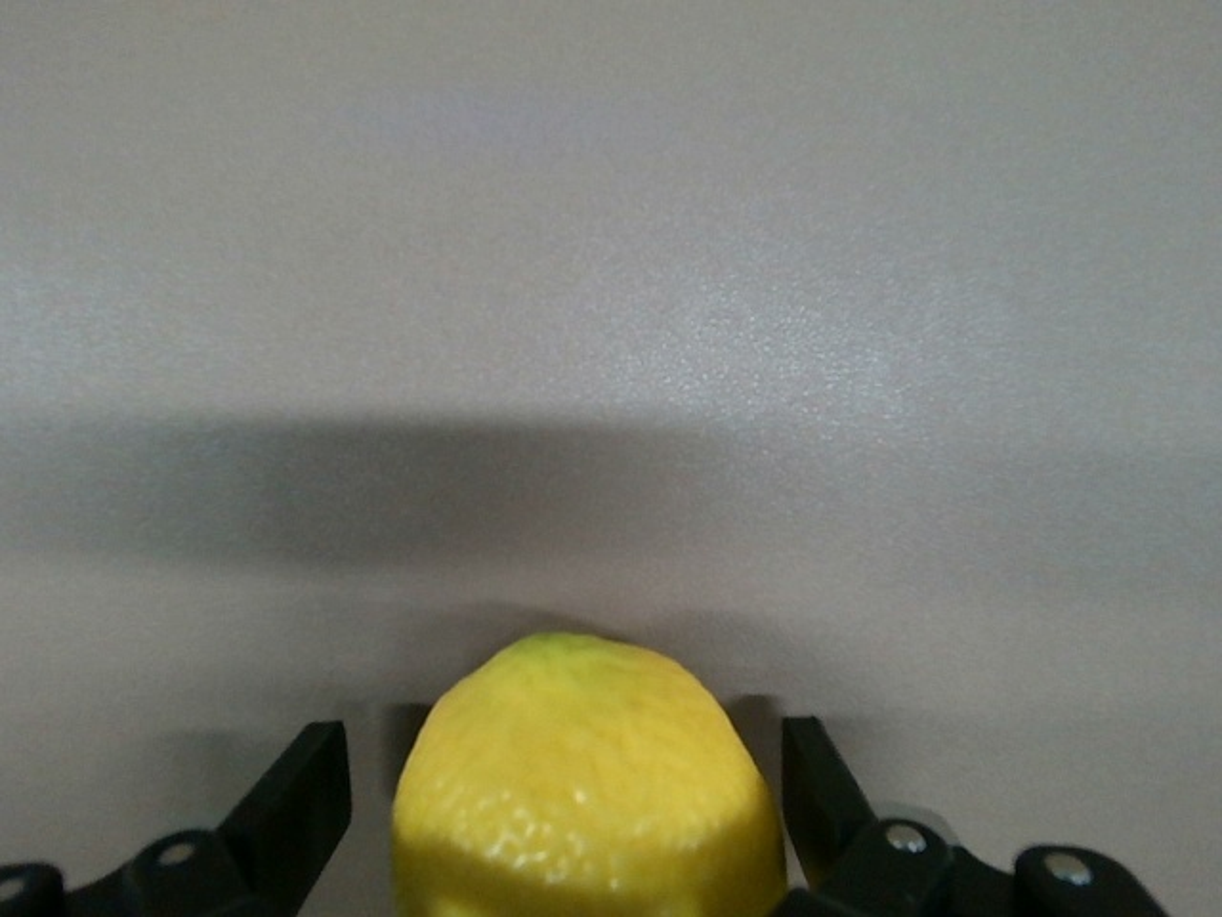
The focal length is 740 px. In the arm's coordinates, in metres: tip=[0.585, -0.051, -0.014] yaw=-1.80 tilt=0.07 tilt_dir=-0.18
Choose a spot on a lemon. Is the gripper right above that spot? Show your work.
Lemon: pixel (589, 780)
Where the gripper would land: (567, 730)
Gap right in the picture ≈ 0.007 m
Gap up in the picture ≈ 0.013 m (measured in the arm's xy plane; from this camera angle, the point appears below the landing spot)
Picture right, in the arm's axes = (cos(yaw), sin(yaw)) = (cos(-1.80), sin(-1.80)) = (-0.227, -0.974)
Picture up, in the arm's axes = (-sin(yaw), cos(yaw)) = (0.974, -0.227)
Move = gap right × picture right + gap up × picture up = 0.007 × (-0.227, -0.974) + 0.013 × (0.974, -0.227) = (0.011, -0.010) m
Goal = tip + move = (0.585, -0.051) + (0.011, -0.010) = (0.596, -0.061) m
Distance to move = √(0.011² + (-0.010)²) = 0.015 m
Lined up (within 0.02 m)? 0.015 < 0.02, so yes
